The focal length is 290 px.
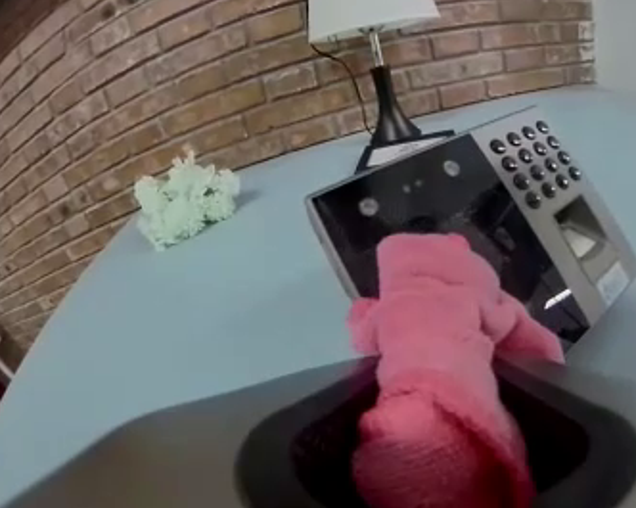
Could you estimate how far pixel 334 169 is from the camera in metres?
0.456

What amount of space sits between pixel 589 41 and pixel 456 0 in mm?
389

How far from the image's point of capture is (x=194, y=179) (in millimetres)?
421

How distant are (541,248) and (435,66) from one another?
565 mm

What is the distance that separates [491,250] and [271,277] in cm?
21.3

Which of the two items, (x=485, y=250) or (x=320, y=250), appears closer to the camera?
(x=485, y=250)

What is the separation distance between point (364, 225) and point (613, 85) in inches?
32.44

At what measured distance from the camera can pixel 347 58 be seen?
507mm

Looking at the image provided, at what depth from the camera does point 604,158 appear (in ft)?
0.714

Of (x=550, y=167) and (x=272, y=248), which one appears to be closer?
(x=550, y=167)

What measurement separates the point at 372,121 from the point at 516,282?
1.814ft

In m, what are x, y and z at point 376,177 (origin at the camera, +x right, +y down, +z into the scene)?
(0.026, -0.035, 0.127)

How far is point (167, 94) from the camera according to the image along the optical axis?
0.568m

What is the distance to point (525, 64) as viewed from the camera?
45.6 cm

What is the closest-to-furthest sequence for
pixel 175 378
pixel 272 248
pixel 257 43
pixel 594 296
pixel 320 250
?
pixel 594 296 < pixel 175 378 < pixel 320 250 < pixel 272 248 < pixel 257 43

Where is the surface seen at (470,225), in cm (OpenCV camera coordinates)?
(7.0, -1.2, 12.0)

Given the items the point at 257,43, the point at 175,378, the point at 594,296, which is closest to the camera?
the point at 594,296

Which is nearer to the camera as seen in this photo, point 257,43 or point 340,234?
point 340,234

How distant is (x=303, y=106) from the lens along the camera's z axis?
571mm

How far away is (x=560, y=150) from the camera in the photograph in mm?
121

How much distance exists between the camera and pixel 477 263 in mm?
106

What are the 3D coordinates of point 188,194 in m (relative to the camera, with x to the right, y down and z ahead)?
(-0.189, -0.081, 0.423)

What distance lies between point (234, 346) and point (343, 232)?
0.522 feet
